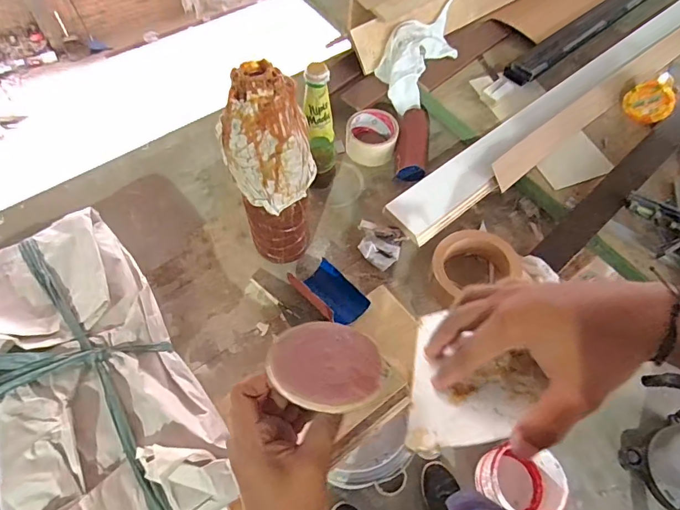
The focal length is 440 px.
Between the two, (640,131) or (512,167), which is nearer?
(512,167)

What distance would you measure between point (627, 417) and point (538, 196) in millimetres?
1033

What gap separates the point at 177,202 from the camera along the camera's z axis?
27.90 inches

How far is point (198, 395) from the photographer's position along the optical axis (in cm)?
46.7

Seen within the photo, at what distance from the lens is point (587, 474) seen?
125.0cm

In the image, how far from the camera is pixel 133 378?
0.457 metres

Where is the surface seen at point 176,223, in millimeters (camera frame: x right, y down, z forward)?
(-257, -50, 687)

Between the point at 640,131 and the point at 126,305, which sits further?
the point at 640,131

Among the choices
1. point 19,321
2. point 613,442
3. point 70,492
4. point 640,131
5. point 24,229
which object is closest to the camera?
point 70,492

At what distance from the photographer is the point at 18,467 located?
403mm

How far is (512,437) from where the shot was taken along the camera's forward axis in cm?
26.6

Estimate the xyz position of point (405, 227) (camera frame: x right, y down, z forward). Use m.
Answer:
(0.094, -0.041, 0.633)

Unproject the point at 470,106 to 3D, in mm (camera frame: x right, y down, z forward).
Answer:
(233, -267, 785)

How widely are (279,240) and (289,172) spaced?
0.432 ft

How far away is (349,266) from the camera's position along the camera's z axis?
66.0 cm

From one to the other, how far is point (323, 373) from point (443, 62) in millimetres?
719

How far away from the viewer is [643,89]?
736 millimetres

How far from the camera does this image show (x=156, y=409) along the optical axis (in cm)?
44.1

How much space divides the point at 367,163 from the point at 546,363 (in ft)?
1.733

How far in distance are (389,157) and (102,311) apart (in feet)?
1.598

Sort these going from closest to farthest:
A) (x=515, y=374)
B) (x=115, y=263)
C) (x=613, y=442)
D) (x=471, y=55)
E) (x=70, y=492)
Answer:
1. (x=515, y=374)
2. (x=70, y=492)
3. (x=115, y=263)
4. (x=471, y=55)
5. (x=613, y=442)

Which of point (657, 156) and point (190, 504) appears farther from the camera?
point (657, 156)

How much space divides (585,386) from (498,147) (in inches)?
19.98
